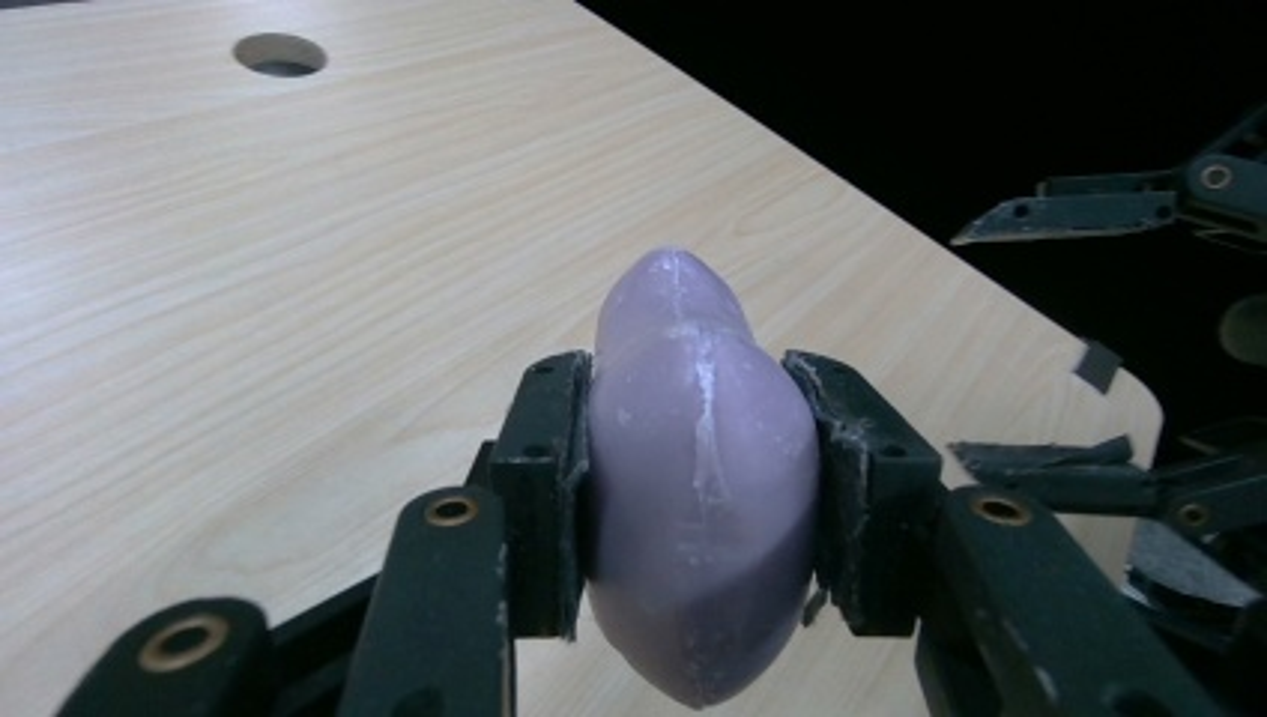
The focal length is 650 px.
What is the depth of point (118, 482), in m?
0.212
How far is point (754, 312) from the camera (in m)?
0.357
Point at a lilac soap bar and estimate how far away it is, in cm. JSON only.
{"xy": [700, 422], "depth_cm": 7.3}
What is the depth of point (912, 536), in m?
0.073
